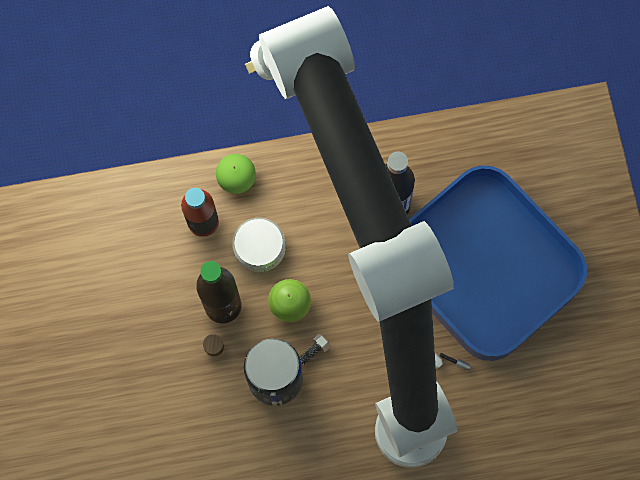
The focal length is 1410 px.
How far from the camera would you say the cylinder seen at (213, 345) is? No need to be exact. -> Estimated at 7 ft.
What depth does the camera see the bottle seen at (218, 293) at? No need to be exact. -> 7 ft.
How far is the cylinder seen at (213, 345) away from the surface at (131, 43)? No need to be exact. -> Close to 4 ft.
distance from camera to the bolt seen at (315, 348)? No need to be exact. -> Estimated at 7 ft.
